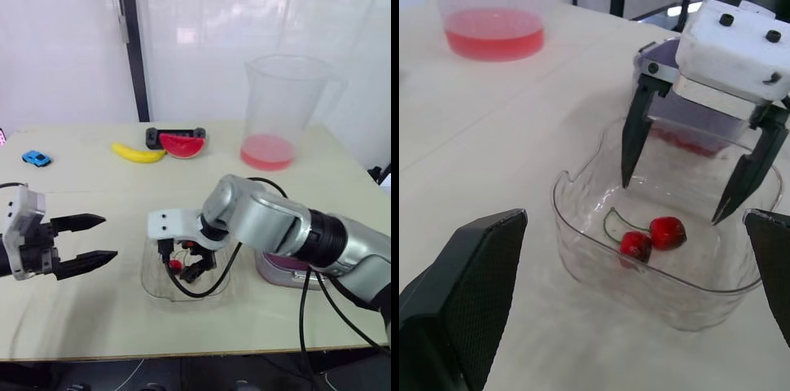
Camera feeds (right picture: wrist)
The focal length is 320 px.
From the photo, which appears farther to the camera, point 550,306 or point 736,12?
point 550,306

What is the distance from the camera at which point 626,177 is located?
27.2 centimetres

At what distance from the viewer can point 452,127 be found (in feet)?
1.254

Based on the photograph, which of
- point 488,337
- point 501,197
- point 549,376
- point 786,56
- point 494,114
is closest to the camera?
point 488,337

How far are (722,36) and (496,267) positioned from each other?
116 mm

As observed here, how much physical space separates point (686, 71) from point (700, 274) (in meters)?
0.175

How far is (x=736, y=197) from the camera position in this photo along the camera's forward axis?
0.234 metres

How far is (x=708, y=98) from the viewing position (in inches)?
5.66

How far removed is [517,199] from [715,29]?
0.224m

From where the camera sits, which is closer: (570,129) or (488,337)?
(488,337)

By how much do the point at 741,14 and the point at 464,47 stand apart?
1.573 ft

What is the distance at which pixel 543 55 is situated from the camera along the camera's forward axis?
542 mm

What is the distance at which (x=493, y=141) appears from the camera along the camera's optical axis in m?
0.366

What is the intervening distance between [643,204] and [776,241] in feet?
0.741

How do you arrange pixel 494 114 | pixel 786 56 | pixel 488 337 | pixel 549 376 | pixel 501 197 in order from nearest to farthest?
pixel 488 337 → pixel 786 56 → pixel 549 376 → pixel 501 197 → pixel 494 114

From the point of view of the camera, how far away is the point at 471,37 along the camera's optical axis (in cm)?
48.7

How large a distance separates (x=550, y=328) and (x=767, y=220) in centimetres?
17.5

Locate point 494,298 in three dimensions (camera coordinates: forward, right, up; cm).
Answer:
(7.4, -2.3, -2.4)

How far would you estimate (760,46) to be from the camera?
0.121m

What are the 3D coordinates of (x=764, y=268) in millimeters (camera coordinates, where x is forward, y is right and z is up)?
(88, 48, -20)

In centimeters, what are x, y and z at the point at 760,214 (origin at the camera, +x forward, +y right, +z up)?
(9.2, 4.9, -0.6)

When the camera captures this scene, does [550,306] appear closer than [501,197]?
Yes

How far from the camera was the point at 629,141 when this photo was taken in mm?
244
